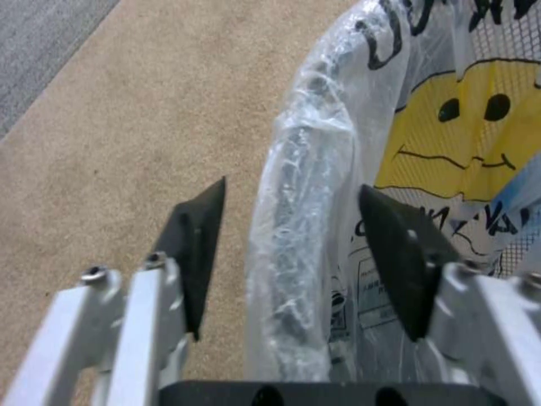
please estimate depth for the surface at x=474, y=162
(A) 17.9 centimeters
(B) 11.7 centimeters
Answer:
A
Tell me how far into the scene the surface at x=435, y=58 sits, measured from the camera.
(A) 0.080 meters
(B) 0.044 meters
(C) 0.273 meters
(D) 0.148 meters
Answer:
D
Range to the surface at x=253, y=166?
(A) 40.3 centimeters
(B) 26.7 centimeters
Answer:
A
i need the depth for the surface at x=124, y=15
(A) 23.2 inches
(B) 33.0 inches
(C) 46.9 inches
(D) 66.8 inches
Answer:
A
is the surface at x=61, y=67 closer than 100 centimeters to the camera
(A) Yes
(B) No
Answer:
A
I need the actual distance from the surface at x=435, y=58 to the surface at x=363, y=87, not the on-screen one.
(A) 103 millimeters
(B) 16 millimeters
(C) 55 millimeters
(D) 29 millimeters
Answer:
C
